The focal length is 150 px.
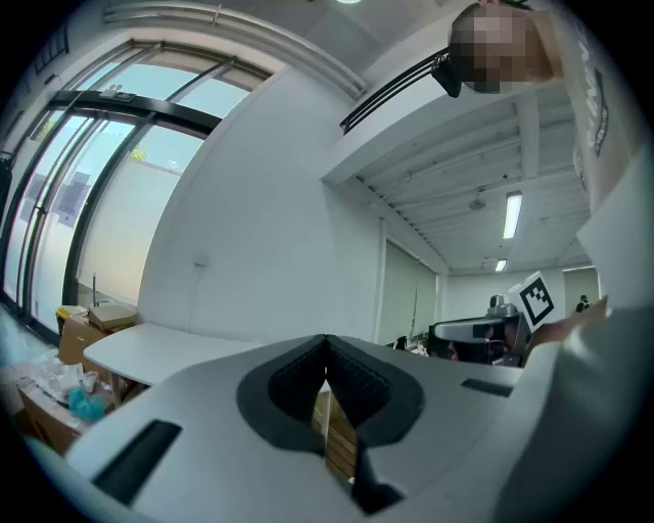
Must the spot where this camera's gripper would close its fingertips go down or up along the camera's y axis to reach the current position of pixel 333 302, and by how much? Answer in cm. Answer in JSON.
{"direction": "down", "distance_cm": 35.4}

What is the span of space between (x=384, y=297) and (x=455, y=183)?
184.6 cm

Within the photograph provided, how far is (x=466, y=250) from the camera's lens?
9.342 feet

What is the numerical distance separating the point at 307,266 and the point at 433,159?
170.3 centimetres

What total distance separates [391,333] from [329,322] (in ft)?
5.11

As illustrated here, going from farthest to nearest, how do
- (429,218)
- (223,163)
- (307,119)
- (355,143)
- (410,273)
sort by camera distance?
1. (410,273)
2. (429,218)
3. (307,119)
4. (355,143)
5. (223,163)

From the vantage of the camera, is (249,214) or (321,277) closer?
(249,214)

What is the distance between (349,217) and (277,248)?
3.140ft

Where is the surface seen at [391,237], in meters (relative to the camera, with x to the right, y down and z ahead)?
(1.092, -0.404, 2.454)

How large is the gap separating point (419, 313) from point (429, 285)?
0.94 metres

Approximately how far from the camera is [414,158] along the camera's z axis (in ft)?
4.32

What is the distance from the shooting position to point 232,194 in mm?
1010

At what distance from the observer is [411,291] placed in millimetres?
2885

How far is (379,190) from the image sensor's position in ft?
6.21

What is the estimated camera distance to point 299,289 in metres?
1.28

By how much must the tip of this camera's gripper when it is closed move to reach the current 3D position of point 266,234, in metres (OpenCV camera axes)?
(-0.484, -0.267, 1.044)

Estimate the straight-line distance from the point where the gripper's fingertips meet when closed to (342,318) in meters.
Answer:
1.52

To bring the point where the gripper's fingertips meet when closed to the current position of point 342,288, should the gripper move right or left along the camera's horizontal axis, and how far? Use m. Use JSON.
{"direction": "right", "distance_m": 0.157}

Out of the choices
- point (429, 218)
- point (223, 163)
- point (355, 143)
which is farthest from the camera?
point (429, 218)

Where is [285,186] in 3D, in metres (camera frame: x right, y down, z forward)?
(-0.372, -0.681, 1.287)

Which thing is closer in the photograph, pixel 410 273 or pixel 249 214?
pixel 249 214

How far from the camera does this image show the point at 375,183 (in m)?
1.81

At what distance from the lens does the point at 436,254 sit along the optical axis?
10.909ft

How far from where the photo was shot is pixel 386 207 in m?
2.07

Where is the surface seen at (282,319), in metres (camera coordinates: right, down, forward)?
(-0.353, 0.461, 1.160)

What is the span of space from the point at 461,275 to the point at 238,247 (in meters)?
5.65

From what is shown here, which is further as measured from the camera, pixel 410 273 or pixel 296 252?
pixel 410 273
